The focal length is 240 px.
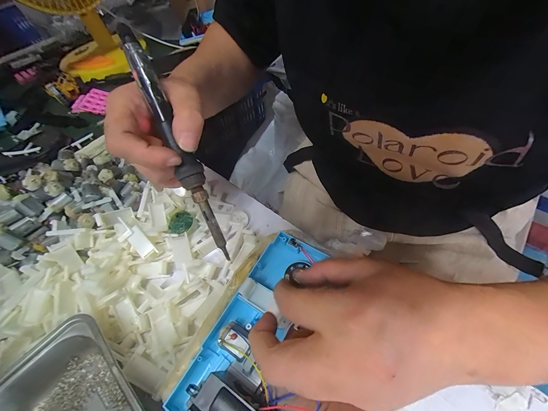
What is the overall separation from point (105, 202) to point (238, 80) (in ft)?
0.790

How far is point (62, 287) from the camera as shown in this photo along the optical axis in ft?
0.777

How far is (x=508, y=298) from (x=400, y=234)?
0.625ft

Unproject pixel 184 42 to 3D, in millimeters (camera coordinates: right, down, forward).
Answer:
(-214, -391, 576)

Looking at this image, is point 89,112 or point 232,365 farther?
point 89,112

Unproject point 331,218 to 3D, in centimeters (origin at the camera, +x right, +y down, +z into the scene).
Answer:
(8.5, 1.9, 35.8)

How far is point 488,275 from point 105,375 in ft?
1.426

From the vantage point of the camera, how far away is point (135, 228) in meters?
0.270

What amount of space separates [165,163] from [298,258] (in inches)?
5.70

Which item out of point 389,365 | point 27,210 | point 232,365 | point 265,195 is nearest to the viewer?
point 389,365

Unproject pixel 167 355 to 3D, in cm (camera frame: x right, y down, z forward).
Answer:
(-9.7, 13.7, 22.1)

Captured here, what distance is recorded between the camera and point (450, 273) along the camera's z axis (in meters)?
0.300

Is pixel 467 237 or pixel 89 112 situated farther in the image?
pixel 89 112

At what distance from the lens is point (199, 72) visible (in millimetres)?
259

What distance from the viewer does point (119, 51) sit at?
569 mm

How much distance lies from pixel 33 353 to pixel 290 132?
637 millimetres

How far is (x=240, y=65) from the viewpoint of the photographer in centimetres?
33.8

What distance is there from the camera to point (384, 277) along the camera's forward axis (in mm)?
153

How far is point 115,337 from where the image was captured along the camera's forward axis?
239 millimetres

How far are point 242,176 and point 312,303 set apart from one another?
1.975ft

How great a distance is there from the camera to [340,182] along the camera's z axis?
17.78 inches

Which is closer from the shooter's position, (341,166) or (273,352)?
(273,352)

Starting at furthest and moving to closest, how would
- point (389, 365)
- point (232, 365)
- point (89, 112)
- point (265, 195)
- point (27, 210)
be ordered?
1. point (265, 195)
2. point (89, 112)
3. point (27, 210)
4. point (232, 365)
5. point (389, 365)
